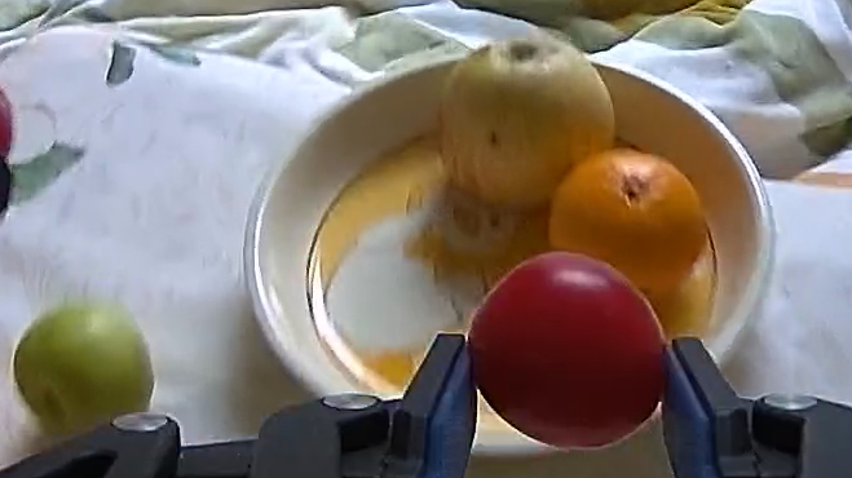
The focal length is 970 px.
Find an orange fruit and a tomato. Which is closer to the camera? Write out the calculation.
Orange fruit: at (623, 208), depth ≈ 33.3 cm
Tomato: at (565, 349), depth ≈ 13.2 cm
Comparison: 13.2 < 33.3
Closer: tomato
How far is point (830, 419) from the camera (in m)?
0.096
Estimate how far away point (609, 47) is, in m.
0.758
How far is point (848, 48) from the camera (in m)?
0.707
